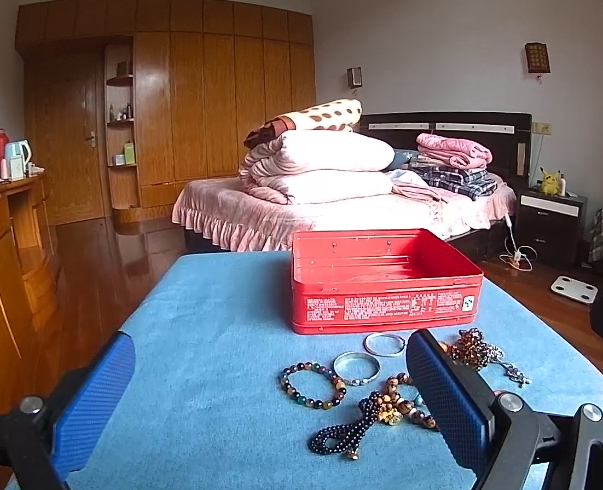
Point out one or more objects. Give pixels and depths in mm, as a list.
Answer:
- blue worktop [215, 465]: 211 mm
- bed [325, 213]: 1319 mm

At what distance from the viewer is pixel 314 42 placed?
392.2cm

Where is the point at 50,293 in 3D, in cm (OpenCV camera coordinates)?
(-128.0, 26.2, 136.3)

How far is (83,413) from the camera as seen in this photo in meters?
0.066

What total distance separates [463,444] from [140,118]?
12.183 feet

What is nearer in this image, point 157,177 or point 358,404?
point 358,404

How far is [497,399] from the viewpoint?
70mm

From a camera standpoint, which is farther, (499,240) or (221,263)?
(499,240)

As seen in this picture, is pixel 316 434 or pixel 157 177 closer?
pixel 316 434

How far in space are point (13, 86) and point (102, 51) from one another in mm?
1138

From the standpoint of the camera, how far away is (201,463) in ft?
0.688

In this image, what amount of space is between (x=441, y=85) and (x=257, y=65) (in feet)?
7.125

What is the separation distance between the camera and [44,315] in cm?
126.9

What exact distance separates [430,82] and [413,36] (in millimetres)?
545

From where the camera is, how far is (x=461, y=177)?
1836 mm

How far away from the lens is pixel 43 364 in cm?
100.0

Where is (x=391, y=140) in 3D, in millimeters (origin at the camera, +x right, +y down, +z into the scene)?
(938, -1060, 3257)

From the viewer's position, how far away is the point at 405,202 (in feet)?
5.172
